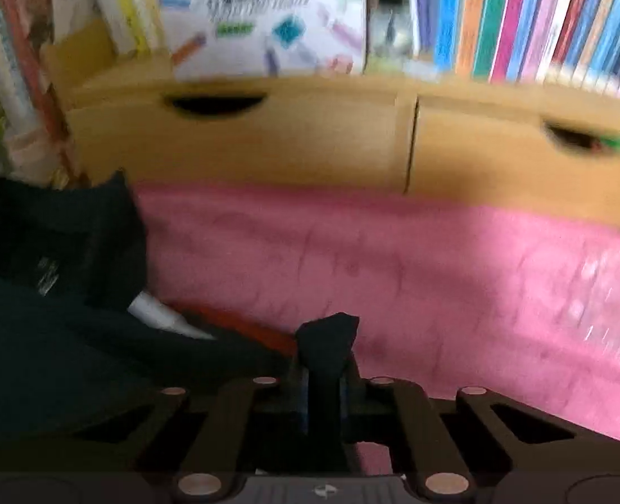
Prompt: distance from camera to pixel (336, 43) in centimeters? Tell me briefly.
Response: Around 21 cm.

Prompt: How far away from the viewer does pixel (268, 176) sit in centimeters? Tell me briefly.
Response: 28 cm, roughly.

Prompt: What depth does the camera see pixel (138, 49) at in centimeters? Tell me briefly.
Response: Approximately 29 cm.

